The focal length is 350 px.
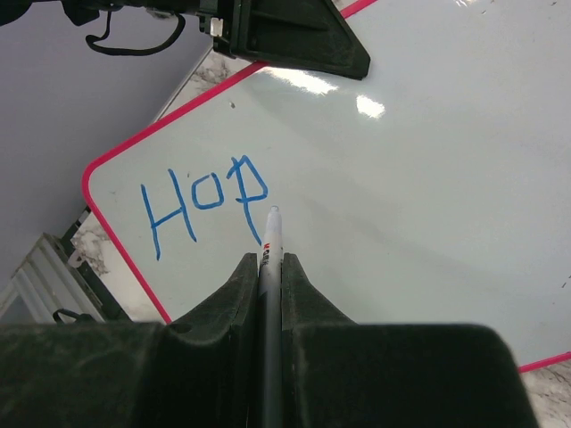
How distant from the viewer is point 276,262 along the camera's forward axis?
0.130 metres

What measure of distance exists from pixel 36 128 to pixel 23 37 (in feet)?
0.401

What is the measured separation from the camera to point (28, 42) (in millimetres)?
453

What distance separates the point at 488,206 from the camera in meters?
0.229

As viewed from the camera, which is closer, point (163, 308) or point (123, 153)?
point (123, 153)

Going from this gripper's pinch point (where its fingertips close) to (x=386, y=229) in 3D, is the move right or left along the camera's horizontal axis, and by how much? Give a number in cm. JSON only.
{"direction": "right", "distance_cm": 7.4}

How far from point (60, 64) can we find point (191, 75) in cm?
19.6

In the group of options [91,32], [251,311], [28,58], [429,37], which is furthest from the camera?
[91,32]

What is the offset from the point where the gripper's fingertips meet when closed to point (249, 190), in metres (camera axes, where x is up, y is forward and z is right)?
(0.037, 0.095, -0.021)

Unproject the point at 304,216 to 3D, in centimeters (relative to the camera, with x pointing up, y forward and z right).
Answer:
(0.0, 24.5, 1.2)

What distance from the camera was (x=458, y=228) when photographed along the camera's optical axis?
235 millimetres

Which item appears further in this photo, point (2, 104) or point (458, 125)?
point (2, 104)

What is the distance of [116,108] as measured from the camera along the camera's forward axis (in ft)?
1.878

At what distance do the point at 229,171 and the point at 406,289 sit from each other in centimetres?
15.1

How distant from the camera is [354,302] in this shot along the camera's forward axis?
0.261 metres

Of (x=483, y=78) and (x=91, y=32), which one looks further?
(x=91, y=32)

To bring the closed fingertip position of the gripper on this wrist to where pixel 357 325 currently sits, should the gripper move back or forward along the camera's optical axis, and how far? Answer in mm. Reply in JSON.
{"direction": "back", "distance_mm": 115}

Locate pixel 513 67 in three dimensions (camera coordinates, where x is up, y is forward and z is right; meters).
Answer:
(0.088, 0.206, 0.134)

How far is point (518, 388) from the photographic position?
3.1cm

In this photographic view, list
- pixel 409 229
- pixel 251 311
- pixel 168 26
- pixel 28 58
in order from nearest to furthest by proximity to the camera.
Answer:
pixel 251 311
pixel 409 229
pixel 28 58
pixel 168 26

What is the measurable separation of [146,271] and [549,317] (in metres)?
0.301

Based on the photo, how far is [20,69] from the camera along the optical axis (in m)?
0.461

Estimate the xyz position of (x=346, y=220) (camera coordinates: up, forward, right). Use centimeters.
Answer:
(-0.3, 24.2, 4.0)

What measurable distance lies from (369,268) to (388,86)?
0.123m

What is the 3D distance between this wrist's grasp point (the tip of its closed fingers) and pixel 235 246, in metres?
0.114

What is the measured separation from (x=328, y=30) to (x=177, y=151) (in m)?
0.125

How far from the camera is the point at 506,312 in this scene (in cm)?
25.0
